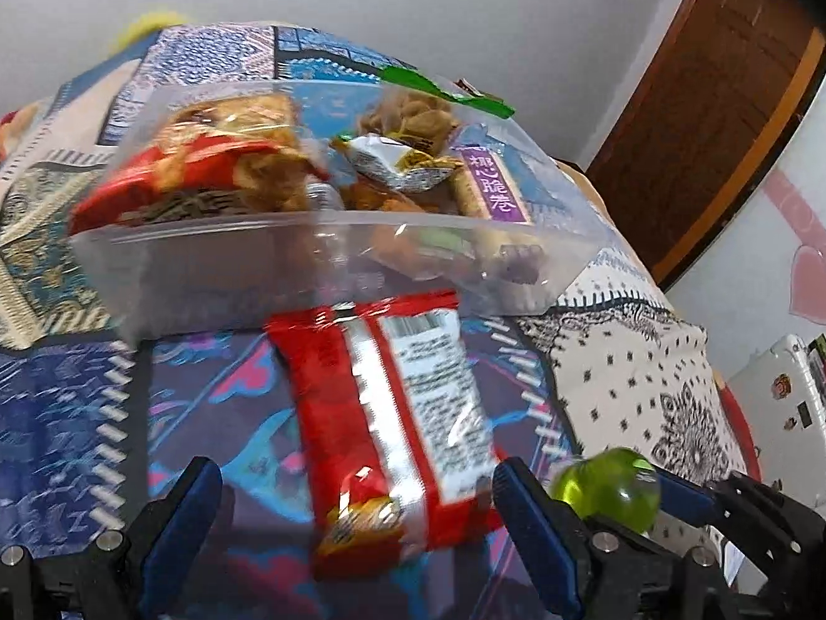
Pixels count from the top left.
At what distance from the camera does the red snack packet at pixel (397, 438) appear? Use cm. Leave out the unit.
13.2
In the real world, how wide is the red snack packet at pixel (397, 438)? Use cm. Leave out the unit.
6.8
